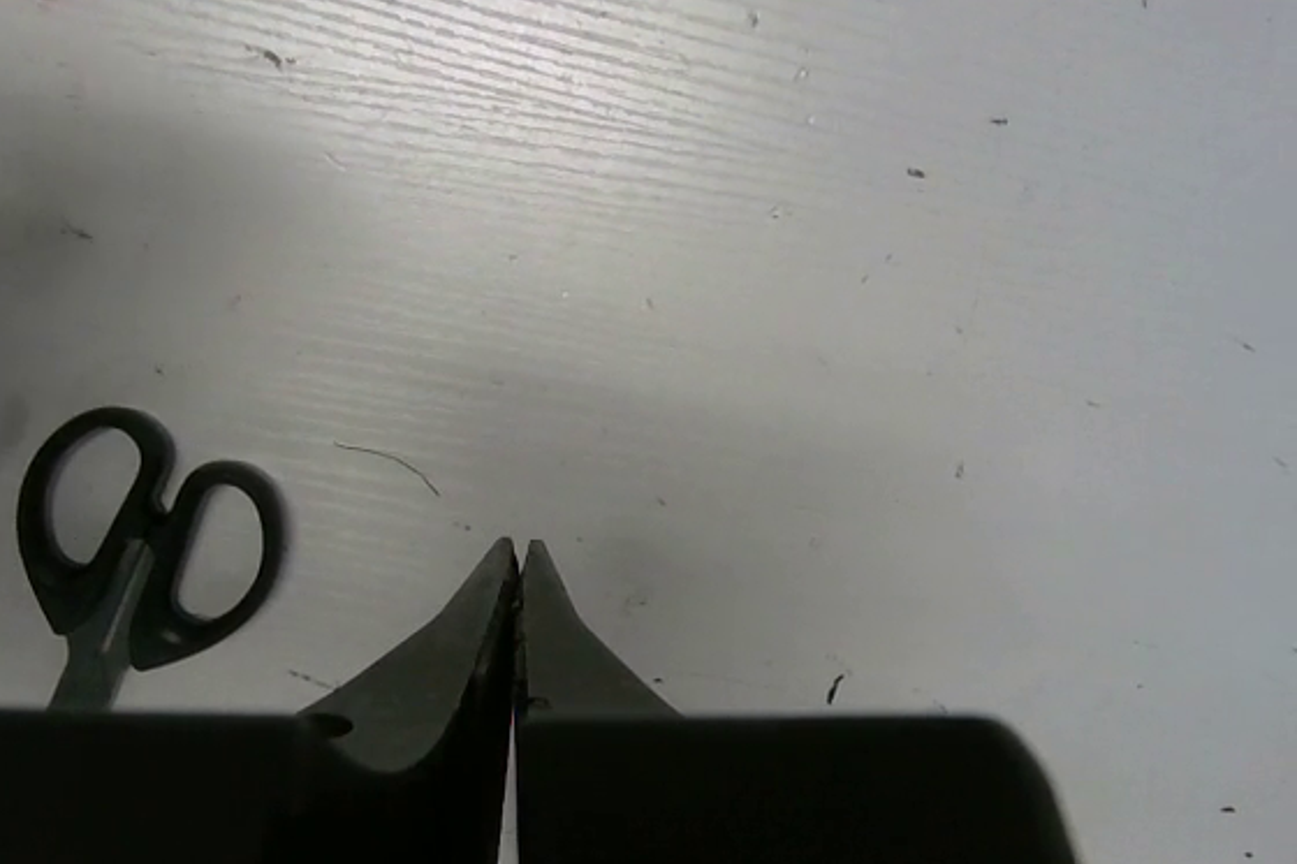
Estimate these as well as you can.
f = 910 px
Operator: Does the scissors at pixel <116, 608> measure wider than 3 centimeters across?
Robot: Yep.
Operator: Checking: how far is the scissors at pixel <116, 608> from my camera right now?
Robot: 23.0 centimeters.
